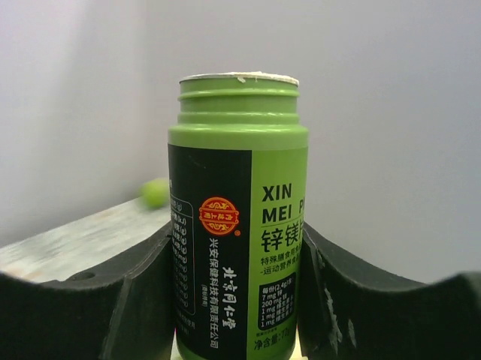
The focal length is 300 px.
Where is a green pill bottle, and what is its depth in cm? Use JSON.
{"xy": [237, 139], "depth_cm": 8.2}
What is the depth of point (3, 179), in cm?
77.2
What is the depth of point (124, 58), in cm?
92.5
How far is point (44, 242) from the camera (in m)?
0.811
